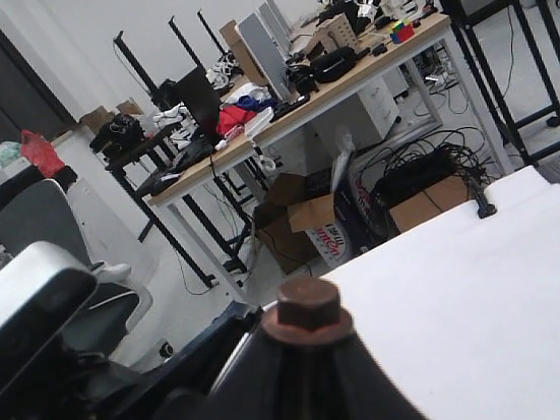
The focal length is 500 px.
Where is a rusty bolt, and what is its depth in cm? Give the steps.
Position in the image: (301, 318)
Endpoints: (267, 311), (346, 311)
Apparent size = 346 - 267 = 79 px
Real size: about 1.8 cm
Depth = focal length * real size / apparent size = 500 * 1.8 / 79 = 11.4 cm
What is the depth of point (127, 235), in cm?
362.8
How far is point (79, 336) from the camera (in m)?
2.038
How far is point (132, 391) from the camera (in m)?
0.200
